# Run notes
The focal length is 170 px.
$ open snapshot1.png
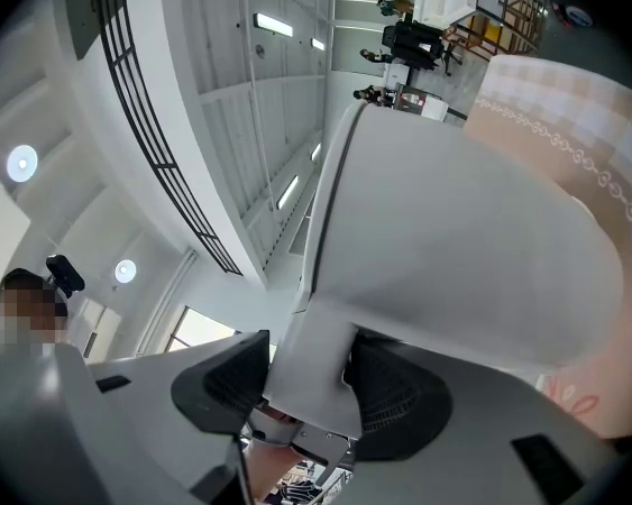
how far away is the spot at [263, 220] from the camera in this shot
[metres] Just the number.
3.54
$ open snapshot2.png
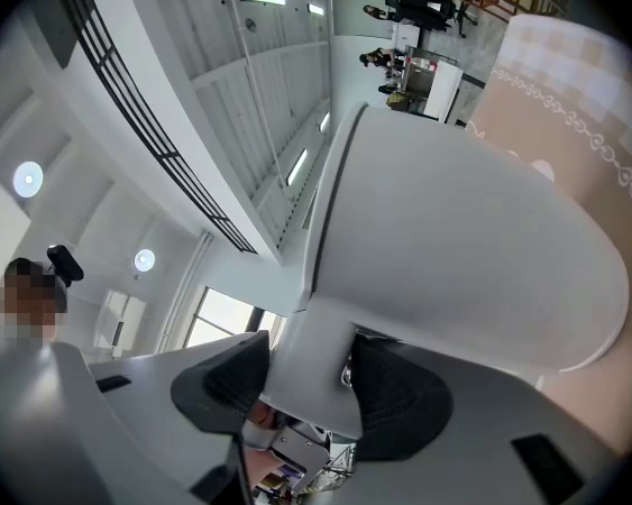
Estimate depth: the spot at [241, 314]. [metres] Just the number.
4.13
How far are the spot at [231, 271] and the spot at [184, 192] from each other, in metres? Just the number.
2.44
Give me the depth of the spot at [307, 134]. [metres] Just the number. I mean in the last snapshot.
3.87
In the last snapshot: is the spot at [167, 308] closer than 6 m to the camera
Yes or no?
yes
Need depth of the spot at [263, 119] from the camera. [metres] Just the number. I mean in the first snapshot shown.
2.42
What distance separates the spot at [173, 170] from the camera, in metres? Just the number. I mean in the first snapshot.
1.72
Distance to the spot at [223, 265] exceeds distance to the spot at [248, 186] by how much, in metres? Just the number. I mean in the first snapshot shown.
1.21
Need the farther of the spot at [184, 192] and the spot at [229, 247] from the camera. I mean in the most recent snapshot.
spot at [229, 247]
